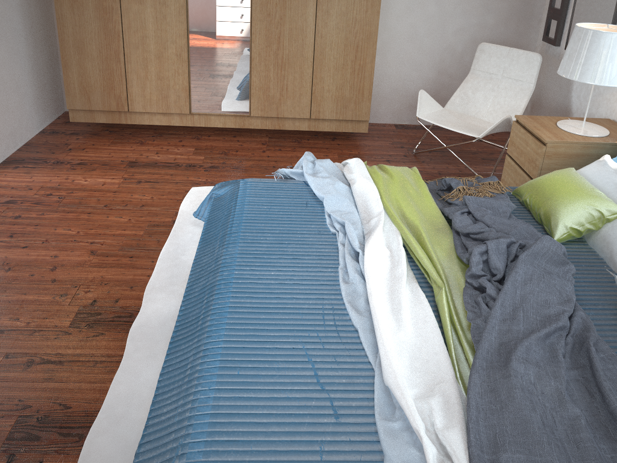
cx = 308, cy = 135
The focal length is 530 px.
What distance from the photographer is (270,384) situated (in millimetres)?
1489

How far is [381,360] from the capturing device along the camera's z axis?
4.85 feet

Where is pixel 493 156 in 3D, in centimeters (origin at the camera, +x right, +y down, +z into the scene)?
(139, 15, 397)

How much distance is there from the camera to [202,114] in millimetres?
3870

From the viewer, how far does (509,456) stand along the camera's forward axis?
1.18m

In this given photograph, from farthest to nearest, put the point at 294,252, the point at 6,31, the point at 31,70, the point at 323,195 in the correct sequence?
1. the point at 31,70
2. the point at 6,31
3. the point at 323,195
4. the point at 294,252

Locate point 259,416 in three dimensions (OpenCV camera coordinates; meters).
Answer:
(-0.13, 0.74, 1.39)

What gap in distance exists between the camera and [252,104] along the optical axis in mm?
3819

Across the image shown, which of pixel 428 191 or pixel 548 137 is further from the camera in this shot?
pixel 548 137

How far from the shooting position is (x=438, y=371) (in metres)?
1.50

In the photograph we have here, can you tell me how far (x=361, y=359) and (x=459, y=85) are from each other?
3.25 meters

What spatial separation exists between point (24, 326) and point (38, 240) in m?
0.65

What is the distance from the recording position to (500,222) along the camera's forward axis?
2.13 m

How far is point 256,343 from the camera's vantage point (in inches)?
64.4

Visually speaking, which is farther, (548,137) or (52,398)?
(548,137)

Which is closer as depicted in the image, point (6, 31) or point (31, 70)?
point (6, 31)

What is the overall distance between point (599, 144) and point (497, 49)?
48.4 inches

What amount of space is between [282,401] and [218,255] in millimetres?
768

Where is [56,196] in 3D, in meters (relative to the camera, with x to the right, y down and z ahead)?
(-1.46, 0.35, 3.05)

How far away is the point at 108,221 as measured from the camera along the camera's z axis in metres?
2.82

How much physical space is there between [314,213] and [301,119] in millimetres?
1574

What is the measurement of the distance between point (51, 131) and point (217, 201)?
2.05 meters

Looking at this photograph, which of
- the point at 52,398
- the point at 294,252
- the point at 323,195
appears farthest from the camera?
the point at 323,195
